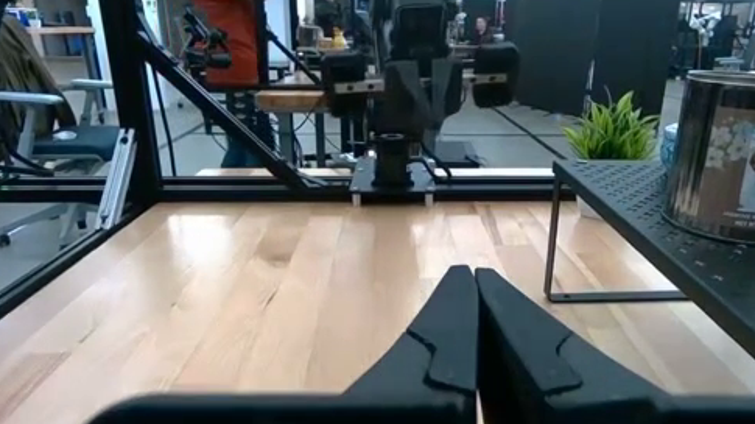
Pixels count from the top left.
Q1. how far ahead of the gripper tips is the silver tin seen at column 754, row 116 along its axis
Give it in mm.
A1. About 166 mm along the axis.

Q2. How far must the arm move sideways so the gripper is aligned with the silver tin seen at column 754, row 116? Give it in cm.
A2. 16 cm right, approximately.

